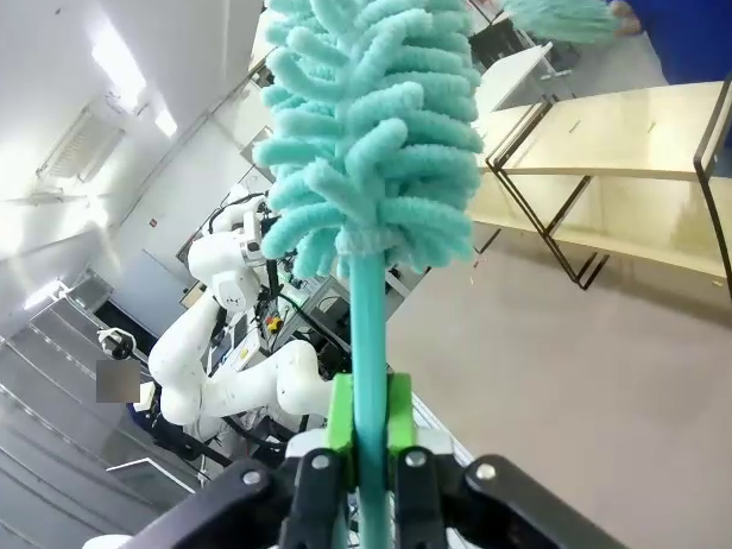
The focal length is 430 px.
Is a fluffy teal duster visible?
yes
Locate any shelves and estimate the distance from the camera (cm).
x=628, y=134, 50 cm
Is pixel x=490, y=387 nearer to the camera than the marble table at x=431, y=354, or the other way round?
not in frame
